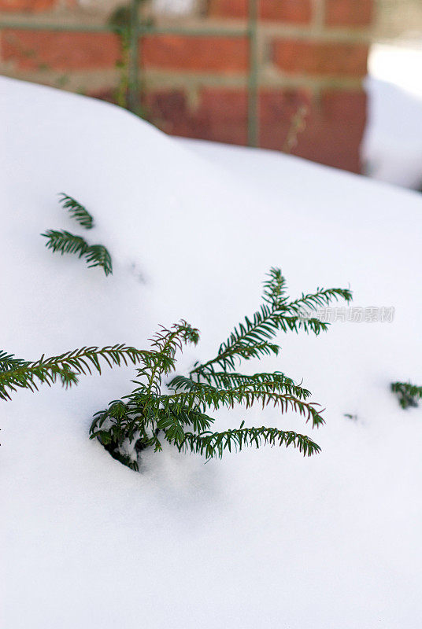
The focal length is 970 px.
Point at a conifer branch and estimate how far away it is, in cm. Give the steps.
Pixel: (216, 387)
Opposite edges: (105, 446), (350, 297)
Apparent span = √((350 − 105)² + (446 − 297)²) = 287 px
Physical span ≈ 27.0 cm
Depth = focal length × physical span ÷ apparent span = 970 × 27.0 ÷ 287 = 91.3 cm
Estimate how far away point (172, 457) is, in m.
0.93
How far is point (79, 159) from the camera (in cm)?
110.0
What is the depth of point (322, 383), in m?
1.01
